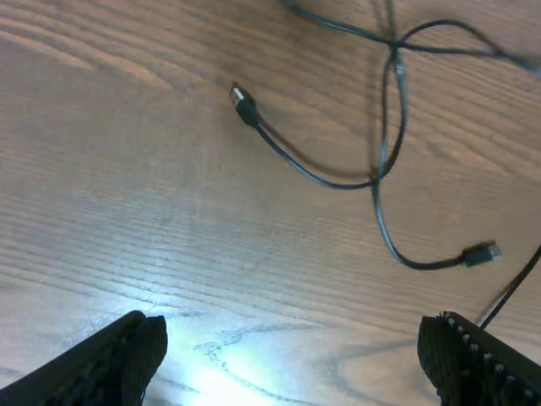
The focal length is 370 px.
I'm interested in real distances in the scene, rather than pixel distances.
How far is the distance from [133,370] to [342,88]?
0.990 ft

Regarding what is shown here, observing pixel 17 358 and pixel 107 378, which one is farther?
pixel 17 358

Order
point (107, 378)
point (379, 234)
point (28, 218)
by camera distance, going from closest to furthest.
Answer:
point (107, 378) → point (28, 218) → point (379, 234)

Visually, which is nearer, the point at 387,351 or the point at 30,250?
the point at 30,250

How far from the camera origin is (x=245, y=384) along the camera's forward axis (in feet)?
1.094

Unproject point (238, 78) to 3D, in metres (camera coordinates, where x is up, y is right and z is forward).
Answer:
(0.108, -0.027, 0.320)

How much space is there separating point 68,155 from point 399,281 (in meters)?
0.314

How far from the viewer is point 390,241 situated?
0.347 meters

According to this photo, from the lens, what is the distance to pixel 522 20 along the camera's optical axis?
36.0 cm

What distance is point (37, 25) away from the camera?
295mm

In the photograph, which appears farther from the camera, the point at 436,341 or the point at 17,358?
the point at 17,358

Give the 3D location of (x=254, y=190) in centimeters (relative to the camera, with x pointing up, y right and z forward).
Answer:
(1.1, -1.4, 32.6)

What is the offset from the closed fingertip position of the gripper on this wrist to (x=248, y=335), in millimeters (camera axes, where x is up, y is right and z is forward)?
(-86, -25, 237)

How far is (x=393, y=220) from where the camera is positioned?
0.348 meters

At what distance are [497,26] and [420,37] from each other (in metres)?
0.089

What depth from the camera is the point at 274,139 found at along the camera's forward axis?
12.86 inches

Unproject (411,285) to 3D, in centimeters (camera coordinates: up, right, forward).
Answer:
(-8.2, 14.0, 35.4)

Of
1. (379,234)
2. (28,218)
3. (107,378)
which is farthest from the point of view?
(379,234)

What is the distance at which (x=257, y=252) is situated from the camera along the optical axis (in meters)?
0.329

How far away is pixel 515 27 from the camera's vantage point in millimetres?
359

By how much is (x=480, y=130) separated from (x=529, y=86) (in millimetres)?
76

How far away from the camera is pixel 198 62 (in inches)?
12.37

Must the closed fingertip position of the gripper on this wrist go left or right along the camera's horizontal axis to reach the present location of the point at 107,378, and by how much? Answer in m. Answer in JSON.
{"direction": "left", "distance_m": 0.039}

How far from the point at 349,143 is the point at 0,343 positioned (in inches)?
13.16

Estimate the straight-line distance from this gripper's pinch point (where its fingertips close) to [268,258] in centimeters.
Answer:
23.7

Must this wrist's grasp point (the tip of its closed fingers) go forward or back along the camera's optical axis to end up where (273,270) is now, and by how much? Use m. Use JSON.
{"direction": "forward", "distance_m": 0.237}

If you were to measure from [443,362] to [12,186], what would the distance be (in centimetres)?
32.6
